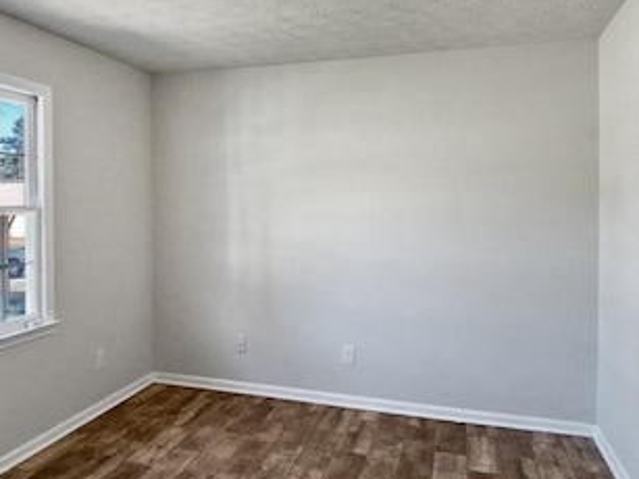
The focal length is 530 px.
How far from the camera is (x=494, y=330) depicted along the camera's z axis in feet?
12.3

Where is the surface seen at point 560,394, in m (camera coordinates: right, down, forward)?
(1.50, 0.99, 3.71)

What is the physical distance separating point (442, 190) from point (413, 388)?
1395 millimetres

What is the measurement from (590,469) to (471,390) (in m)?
0.80

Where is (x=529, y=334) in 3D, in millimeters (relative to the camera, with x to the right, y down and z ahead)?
(1324, 607, 3714)

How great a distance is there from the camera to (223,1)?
2.67 metres

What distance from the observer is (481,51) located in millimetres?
3686

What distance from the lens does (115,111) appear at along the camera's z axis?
145 inches

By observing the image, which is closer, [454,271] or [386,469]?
[386,469]

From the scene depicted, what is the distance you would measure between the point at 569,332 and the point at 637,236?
1.05 m

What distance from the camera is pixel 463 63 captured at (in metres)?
3.71

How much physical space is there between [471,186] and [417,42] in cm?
101

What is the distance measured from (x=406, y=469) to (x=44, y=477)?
6.45 ft

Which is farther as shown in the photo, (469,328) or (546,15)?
(469,328)

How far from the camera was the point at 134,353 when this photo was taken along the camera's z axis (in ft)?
13.2

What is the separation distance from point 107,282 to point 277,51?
2020 millimetres

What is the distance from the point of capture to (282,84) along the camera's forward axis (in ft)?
13.0

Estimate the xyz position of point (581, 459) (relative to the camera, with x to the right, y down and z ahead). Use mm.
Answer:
(1465, 1255, 3345)

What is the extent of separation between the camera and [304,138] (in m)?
3.97

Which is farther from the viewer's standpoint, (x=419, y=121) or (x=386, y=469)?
(x=419, y=121)

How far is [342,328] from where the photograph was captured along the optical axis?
398 centimetres
